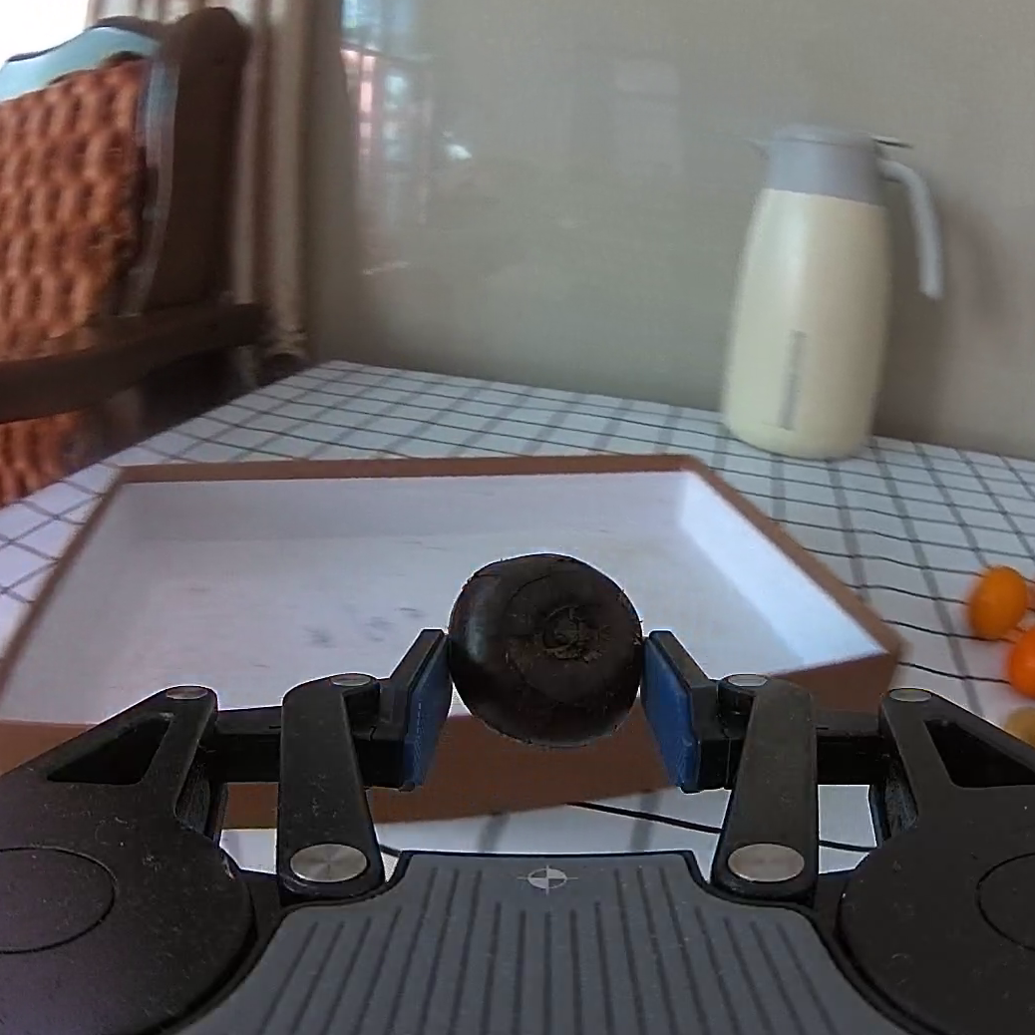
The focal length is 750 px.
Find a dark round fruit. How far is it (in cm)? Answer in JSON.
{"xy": [545, 636], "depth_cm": 14.2}
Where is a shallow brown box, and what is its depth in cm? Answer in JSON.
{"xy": [251, 582], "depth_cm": 35.4}
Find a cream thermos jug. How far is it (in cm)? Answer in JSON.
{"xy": [806, 353], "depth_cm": 56.7}
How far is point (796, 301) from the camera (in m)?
0.563
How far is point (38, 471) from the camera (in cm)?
66.2
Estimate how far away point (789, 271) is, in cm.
56.2
